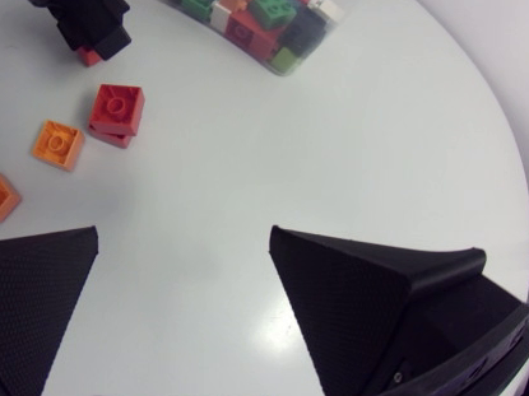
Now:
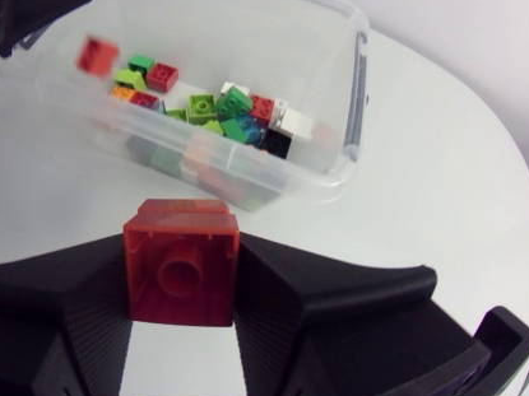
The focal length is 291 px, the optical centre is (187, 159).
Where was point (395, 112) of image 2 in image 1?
[421, 57]
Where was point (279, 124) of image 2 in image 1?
[318, 6]
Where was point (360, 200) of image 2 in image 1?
[385, 109]
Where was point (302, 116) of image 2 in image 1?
[339, 9]
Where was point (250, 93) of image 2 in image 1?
out of view
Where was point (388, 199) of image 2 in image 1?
[410, 122]
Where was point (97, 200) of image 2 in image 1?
hidden
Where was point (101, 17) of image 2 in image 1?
out of view
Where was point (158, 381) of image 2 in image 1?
[123, 253]
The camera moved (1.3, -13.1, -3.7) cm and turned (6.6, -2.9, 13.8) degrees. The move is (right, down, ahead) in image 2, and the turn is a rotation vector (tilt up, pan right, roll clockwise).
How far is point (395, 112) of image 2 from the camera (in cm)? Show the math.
Same point in image 1: (421, 57)
Lens distortion: too large to triangulate
Depth by eye ≈ 35.7 cm
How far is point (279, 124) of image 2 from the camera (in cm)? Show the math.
Same point in image 1: (318, 6)
Lens distortion: too large to triangulate
Depth by eye ≈ 32.3 cm
